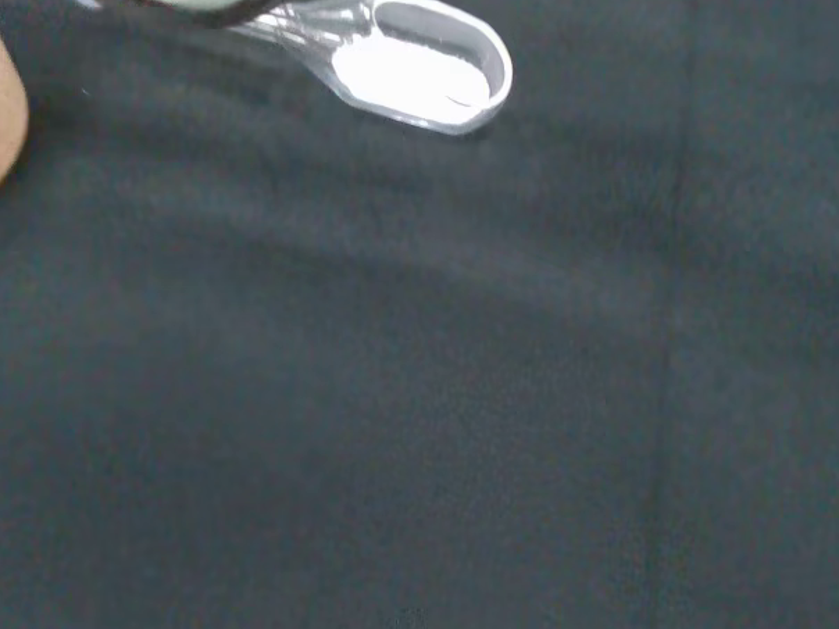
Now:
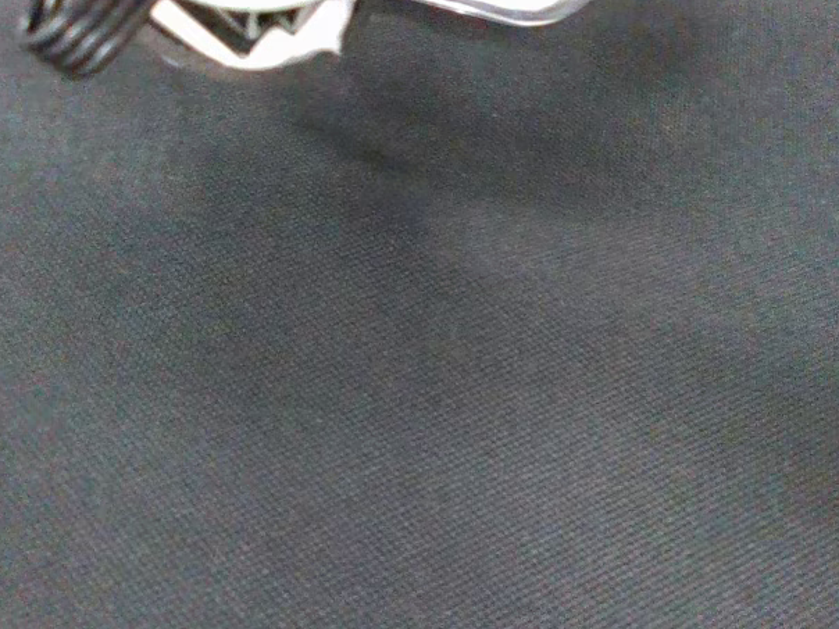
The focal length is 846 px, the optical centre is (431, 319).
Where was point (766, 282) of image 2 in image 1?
[566, 274]
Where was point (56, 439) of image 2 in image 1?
[217, 348]
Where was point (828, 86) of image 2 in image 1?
[619, 161]
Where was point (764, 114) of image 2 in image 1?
[580, 179]
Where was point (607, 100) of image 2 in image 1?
[493, 171]
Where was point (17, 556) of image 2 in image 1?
[205, 398]
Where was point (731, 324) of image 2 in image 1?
[544, 296]
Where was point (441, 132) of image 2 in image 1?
[401, 191]
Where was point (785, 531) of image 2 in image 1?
[556, 395]
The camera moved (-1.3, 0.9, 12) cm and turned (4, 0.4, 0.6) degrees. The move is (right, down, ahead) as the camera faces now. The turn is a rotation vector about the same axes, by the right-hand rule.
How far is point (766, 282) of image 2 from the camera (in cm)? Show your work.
In image 1: (566, 274)
Lens distortion: small
With the camera's turn undone = (566, 274) rotated by (-4, -0.4, -0.6) degrees = (560, 332)
Parallax in x = 560 − 766 = -206 px
Pixels from centre = 560 − 431 = 129 px
Depth = (focal length × move right − pixels from centre × move ahead) ÷ parallax = (846 × (-1.3) − 129 × 12) ÷ (-206) = (-1099.8 − 1548) ÷ (-206) = -2647.8 ÷ (-206) = 12.9 cm
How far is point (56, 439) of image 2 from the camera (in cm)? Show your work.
In image 1: (217, 348)
Lens distortion: small
With the camera's turn undone = (217, 348) rotated by (-4, -0.4, -0.6) degrees = (210, 410)
Parallax in x = 210 − 56 = 154 px
Pixels from centre = 210 − 431 = -221 px
Depth = (focal length × move right − pixels from centre × move ahead) ÷ parallax = (846 × (-1.3) − (-221) × 12) ÷ 154 = (-1099.8 − (-2652)) ÷ 154 = 1552.2 ÷ 154 = 10.1 cm
